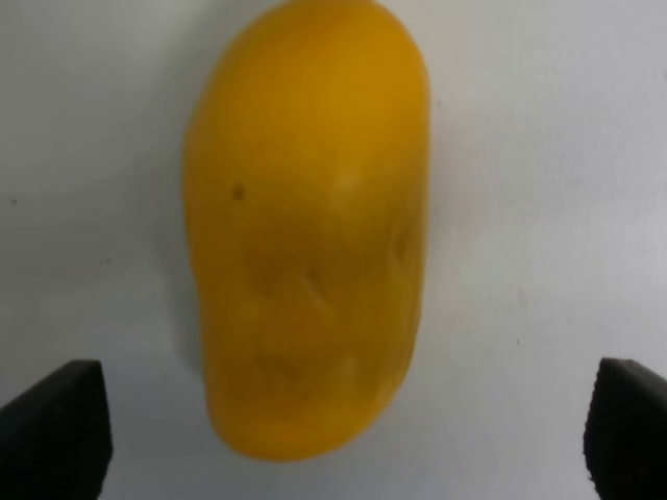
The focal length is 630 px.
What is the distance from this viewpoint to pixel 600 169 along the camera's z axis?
7.00 inches

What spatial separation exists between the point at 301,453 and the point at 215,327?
42 mm

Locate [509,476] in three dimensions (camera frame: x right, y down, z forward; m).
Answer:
(0.058, 0.073, 0.208)

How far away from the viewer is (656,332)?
0.189 m

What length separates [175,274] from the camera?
0.203 metres

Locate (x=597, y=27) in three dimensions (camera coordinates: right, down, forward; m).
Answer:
(0.071, -0.060, 0.168)

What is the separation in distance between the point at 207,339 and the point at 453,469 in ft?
0.329

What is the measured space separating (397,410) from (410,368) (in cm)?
1.6

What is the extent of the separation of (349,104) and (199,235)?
47 millimetres

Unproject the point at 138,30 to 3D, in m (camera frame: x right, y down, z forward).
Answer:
(-0.056, -0.065, 0.183)

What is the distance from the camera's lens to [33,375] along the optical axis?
0.718 ft

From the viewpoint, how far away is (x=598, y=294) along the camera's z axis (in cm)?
18.8

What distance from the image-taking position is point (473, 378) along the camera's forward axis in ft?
0.657

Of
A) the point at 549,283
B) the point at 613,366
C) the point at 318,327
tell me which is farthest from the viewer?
the point at 549,283

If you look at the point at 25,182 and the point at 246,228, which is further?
the point at 25,182

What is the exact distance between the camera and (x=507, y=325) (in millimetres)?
194

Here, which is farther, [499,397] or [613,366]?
[499,397]

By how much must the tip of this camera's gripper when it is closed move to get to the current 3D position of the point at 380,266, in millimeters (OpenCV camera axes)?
(7, -28, 26)

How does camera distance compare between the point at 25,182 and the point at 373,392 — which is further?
the point at 25,182

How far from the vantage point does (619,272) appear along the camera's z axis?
7.29 inches

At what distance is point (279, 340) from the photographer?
0.148 metres

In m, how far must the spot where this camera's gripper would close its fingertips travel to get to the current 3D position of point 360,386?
0.036

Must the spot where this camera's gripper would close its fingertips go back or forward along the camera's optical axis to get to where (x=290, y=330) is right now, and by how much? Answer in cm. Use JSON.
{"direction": "forward", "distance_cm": 2.7}

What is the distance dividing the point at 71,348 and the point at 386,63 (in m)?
0.147

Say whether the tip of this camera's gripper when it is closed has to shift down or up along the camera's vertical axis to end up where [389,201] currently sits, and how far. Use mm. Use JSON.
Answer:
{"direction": "up", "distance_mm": 43}

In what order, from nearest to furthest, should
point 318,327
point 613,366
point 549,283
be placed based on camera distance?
point 613,366 → point 318,327 → point 549,283

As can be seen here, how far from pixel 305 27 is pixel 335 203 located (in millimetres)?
39
